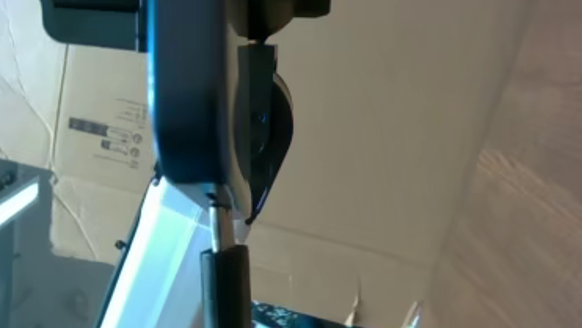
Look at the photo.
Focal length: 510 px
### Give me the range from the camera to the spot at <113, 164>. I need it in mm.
~837 mm.

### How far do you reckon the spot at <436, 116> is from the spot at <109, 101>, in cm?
~51.9 cm.

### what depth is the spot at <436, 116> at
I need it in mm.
~807 mm.

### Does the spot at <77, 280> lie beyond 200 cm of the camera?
Yes.

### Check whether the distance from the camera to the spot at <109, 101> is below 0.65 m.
No.

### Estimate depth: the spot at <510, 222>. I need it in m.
~0.664 m.

